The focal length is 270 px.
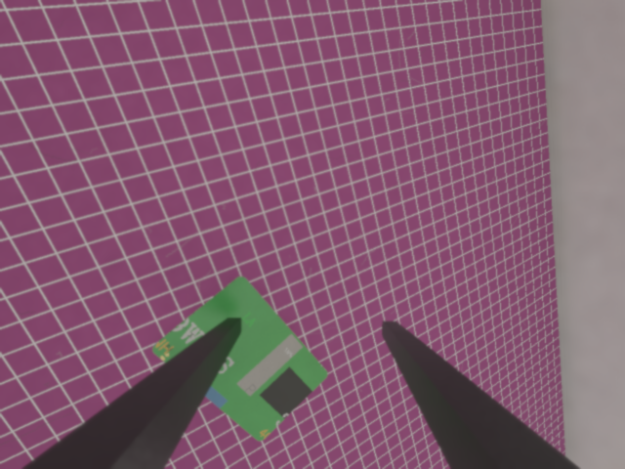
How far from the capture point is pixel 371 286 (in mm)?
170

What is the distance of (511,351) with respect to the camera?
23.5 centimetres

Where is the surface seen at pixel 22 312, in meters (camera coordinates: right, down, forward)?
(-0.117, 0.031, 0.108)

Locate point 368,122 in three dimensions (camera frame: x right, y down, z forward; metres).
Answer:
(0.032, -0.064, 0.154)

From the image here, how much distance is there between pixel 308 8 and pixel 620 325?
12.96 inches

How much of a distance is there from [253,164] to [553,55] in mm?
242

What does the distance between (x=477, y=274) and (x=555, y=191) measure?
0.109 m

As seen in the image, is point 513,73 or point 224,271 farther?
point 513,73

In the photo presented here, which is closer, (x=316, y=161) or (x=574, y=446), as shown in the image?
(x=316, y=161)

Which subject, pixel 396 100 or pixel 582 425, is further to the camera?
pixel 582 425

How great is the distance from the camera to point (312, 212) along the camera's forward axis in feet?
0.488

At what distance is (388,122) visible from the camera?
0.159m

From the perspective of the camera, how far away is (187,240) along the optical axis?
12.7 centimetres

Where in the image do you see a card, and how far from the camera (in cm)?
(254, 363), 14.7 cm

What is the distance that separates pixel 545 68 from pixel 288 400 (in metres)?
0.303

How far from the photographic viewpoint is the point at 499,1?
177 mm

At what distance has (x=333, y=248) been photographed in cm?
15.7

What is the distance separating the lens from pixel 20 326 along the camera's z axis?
10.9 centimetres
